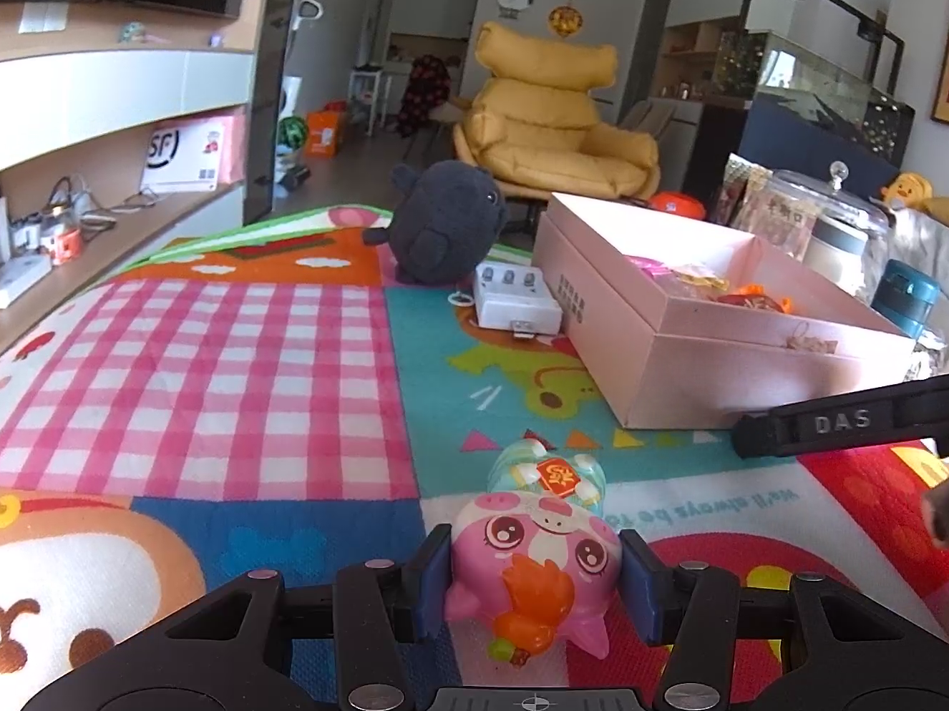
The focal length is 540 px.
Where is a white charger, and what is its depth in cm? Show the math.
Location: (518, 302)
Endpoints: (473, 292), (559, 304)
Span in the image = √((559 - 473)² + (304 - 292)²) = 87 px
True span ≈ 5.2 cm
Distance from the camera = focal length × true span / span in the image = 540 × 5.2 / 87 = 32.3 cm
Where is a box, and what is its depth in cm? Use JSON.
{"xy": [675, 340], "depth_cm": 22.6}
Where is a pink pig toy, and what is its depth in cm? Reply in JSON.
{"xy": [535, 581], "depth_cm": 11.8}
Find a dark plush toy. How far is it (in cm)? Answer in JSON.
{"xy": [446, 224], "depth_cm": 30.1}
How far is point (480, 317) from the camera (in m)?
0.307
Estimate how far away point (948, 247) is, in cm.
163.6
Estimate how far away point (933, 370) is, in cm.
55.0
